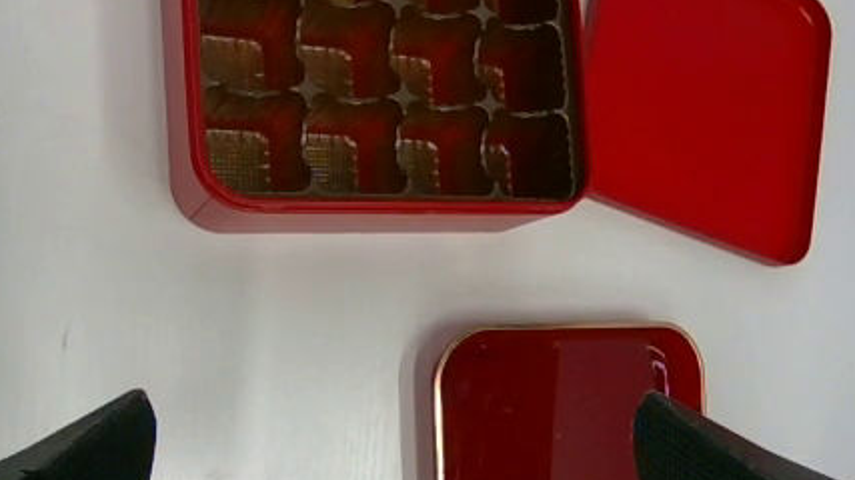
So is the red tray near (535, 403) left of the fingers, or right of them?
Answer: The red tray near (535, 403)? right.
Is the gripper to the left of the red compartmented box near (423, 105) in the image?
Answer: Yes.
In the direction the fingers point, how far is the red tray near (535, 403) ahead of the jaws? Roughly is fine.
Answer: Around 15 cm to go.
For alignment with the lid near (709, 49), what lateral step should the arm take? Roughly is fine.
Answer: Close to 19 cm to the right.
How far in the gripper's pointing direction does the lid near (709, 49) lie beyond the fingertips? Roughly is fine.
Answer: 35 cm forward.
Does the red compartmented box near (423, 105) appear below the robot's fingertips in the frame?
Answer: No.
